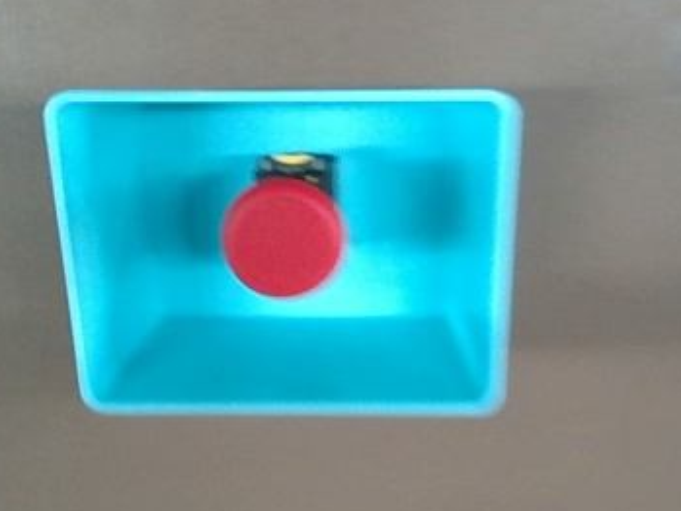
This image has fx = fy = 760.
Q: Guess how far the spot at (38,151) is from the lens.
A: Its depth is about 301 millimetres.
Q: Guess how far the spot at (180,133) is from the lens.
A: Its depth is about 296 millimetres.
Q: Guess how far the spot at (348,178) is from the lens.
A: Its depth is about 300 millimetres.
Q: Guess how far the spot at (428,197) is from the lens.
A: Its depth is about 301 millimetres.
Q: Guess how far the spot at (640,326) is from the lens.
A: Its depth is about 314 millimetres.
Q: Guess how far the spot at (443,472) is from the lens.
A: Its depth is about 336 millimetres.
